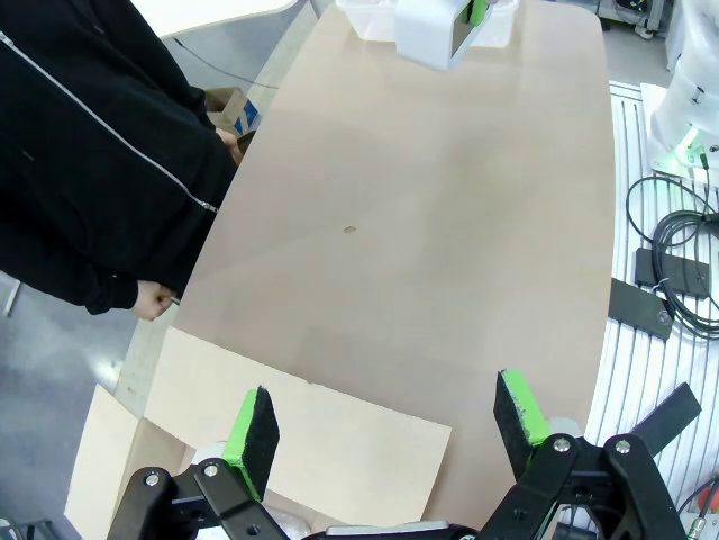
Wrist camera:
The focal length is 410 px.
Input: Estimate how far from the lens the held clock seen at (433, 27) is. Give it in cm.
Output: The depth is 26.6 centimeters.
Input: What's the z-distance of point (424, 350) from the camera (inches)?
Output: Close to 18.9 inches.
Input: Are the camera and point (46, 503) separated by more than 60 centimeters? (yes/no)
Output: Yes.
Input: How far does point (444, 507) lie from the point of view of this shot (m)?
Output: I'd say 0.407 meters.
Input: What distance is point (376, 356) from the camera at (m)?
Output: About 0.494 meters.
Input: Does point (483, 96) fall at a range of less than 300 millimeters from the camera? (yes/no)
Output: No.
